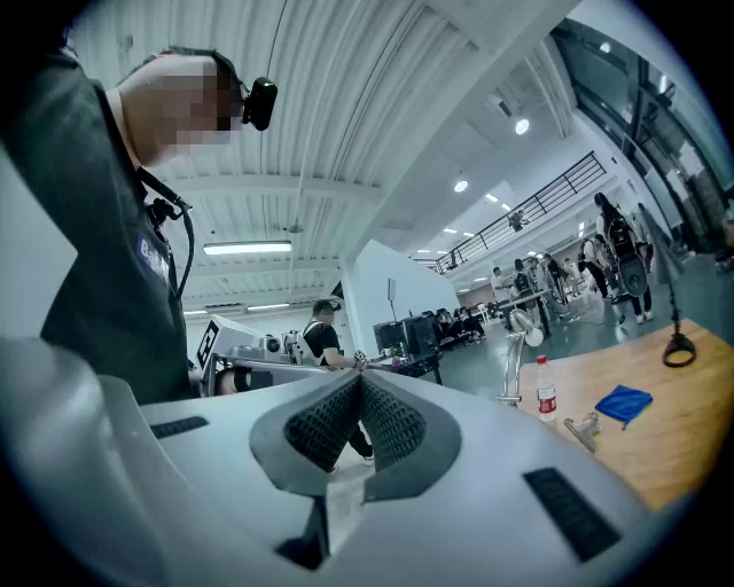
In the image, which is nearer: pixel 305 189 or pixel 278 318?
pixel 305 189

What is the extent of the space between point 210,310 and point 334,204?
14.853 ft

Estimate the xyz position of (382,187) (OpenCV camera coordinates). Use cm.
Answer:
(21.4, -128.7, 196.5)

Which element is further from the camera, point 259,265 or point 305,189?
point 259,265

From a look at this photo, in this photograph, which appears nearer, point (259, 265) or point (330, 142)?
point (330, 142)

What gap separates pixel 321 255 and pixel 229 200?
6.555 feet

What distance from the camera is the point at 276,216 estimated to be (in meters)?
2.077

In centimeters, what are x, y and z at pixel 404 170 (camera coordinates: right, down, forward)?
(41.0, -127.2, 159.0)

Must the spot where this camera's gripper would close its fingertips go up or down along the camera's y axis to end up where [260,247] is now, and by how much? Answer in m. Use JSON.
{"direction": "up", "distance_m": 0.626}

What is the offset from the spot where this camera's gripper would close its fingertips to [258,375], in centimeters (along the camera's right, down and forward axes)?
(-9.0, 2.4, 2.8)

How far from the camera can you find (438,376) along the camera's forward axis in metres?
1.694

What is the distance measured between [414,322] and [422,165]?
10.112ft

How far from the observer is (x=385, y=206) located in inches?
81.89

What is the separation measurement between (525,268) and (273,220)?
4609mm

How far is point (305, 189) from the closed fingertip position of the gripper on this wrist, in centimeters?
200.0

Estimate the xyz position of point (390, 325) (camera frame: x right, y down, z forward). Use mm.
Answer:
(505, 684, 3416)

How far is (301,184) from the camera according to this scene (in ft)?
4.748

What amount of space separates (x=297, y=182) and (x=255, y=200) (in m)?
0.607

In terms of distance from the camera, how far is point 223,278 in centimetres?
313.1

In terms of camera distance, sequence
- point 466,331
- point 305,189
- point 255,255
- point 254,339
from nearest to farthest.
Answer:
point 254,339
point 305,189
point 255,255
point 466,331

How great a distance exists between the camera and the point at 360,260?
3.579 meters

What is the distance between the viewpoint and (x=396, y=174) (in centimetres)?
170.3

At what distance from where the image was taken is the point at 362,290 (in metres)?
3.410

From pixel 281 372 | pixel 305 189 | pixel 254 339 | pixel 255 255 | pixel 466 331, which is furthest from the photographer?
pixel 466 331

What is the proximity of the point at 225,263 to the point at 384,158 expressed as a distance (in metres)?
3.171

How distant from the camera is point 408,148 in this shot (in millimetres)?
1446

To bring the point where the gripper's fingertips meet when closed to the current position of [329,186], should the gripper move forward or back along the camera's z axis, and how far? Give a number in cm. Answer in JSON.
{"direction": "forward", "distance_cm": 163.7}
